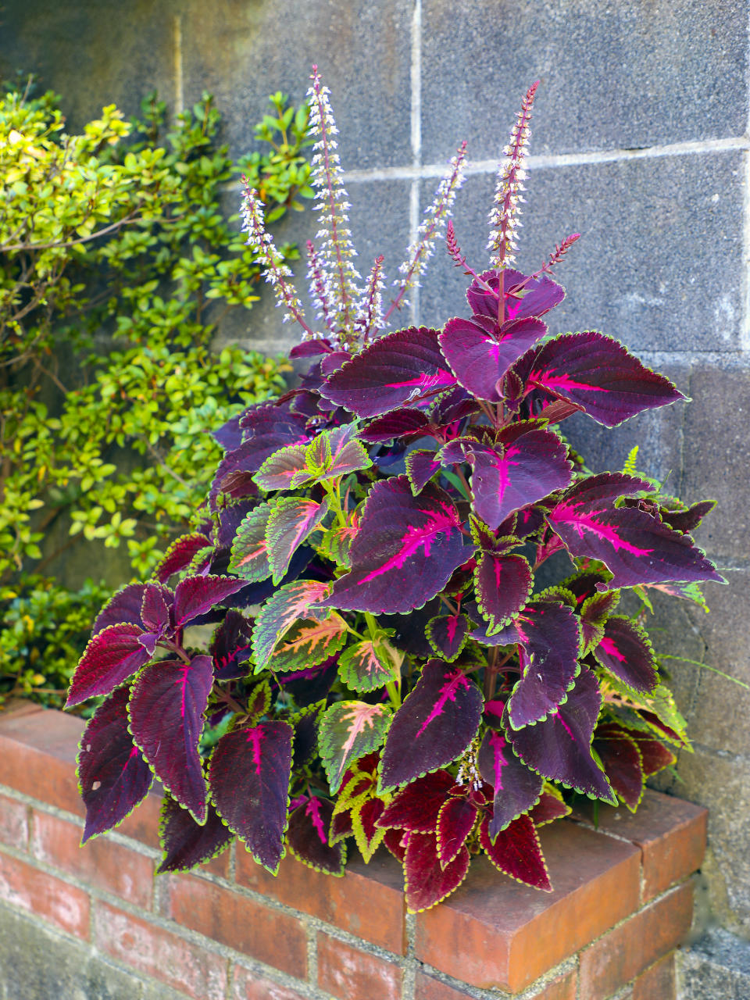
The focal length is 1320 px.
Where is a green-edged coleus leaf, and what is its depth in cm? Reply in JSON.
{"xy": [174, 726], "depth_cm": 94.7}
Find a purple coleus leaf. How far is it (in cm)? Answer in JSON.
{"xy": [627, 542], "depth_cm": 93.0}
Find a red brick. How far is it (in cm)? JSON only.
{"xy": [530, 916], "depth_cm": 94.0}
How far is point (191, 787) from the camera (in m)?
0.93
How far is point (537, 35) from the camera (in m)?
1.18
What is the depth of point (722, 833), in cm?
114.0
